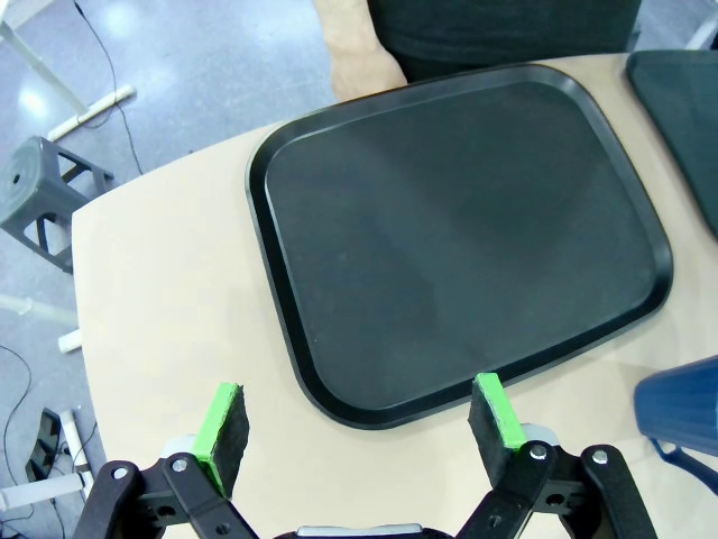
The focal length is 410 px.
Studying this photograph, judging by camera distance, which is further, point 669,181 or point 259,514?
point 669,181

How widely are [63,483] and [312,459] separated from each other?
4.388 ft

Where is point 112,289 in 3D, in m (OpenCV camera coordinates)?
(-0.222, 0.011, 0.321)

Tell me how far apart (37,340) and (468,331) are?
1.603 metres

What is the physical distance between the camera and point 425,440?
0.929 feet

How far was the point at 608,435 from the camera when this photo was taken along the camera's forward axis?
0.274m

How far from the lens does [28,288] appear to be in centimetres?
125.6

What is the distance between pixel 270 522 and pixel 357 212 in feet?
0.843

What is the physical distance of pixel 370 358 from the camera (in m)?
0.296

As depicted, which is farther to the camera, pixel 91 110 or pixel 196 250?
pixel 91 110

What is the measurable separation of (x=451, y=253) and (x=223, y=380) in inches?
8.04

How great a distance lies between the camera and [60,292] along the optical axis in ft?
4.069

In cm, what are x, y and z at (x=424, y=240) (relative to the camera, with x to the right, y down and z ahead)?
(5.2, -2.8, 31.5)

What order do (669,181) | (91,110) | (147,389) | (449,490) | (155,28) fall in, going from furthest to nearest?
(155,28), (91,110), (669,181), (147,389), (449,490)

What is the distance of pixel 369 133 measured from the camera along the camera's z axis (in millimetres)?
341

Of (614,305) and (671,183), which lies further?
(671,183)

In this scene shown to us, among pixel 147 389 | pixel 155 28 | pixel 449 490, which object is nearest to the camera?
pixel 449 490

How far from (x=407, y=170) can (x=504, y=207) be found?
8.6 cm

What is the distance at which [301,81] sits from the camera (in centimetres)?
138.0

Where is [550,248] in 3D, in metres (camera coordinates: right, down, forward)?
(0.158, -0.023, 0.309)

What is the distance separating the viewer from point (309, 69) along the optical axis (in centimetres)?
139.2

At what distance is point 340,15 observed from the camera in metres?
0.354

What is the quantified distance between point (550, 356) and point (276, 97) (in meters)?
1.377
